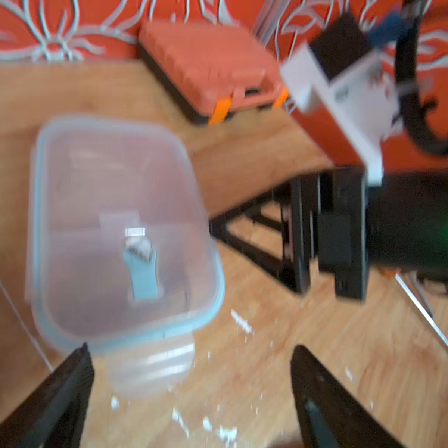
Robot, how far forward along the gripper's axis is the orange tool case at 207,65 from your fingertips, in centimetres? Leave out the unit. 39.7
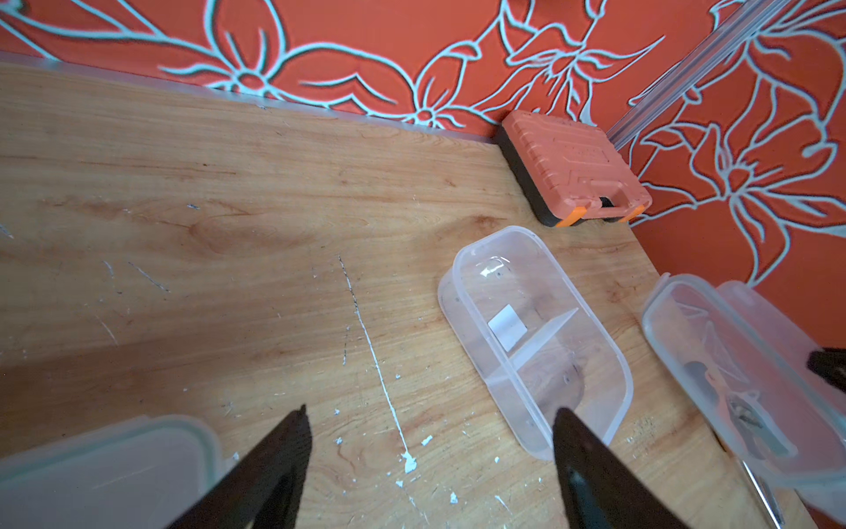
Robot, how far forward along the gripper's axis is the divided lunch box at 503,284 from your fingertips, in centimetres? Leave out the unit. 24.8
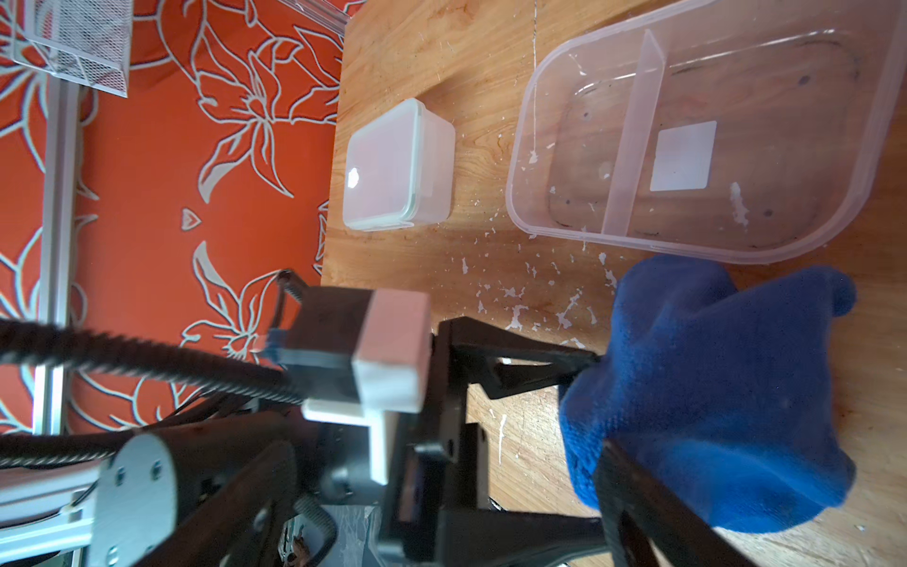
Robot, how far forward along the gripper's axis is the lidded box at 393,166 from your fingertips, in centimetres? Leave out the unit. 35.2
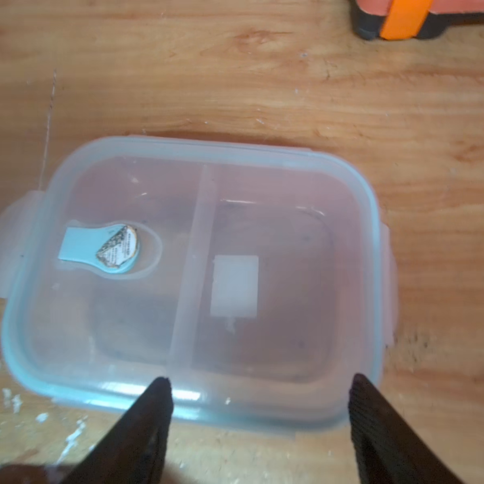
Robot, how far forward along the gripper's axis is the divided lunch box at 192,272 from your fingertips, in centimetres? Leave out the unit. 11.8
